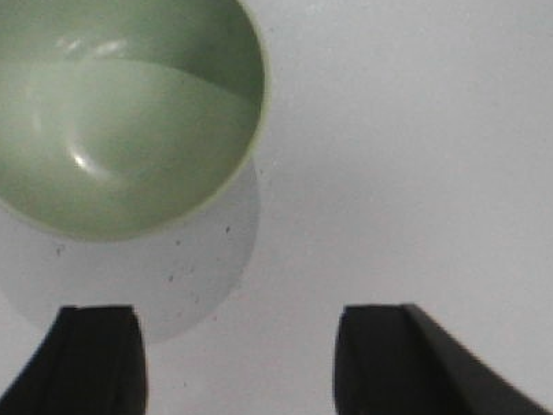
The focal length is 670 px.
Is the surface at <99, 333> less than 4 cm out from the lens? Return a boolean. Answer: False
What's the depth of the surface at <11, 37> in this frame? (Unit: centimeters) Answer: Approximately 29 cm.
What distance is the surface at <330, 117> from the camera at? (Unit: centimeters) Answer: About 34 cm.
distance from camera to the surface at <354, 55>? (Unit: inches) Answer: Around 14 in.
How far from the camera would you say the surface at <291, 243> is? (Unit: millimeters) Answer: It's about 327 mm away.
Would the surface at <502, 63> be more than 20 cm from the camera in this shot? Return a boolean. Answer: True
